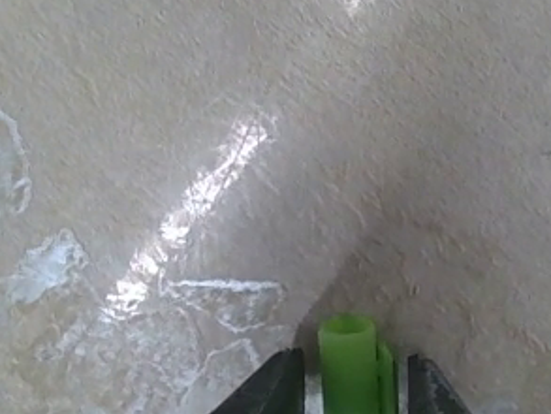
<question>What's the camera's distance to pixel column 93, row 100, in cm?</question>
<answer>About 14.6 centimetres.</answer>
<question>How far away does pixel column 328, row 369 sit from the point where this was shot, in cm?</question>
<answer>About 14.1 centimetres.</answer>
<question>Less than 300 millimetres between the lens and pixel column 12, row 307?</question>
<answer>Yes.</answer>
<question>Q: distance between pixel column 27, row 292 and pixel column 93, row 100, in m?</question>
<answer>About 0.044 metres.</answer>
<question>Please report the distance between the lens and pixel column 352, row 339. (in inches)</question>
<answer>About 5.4 inches.</answer>
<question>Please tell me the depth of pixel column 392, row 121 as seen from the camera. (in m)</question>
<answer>About 0.134 metres.</answer>
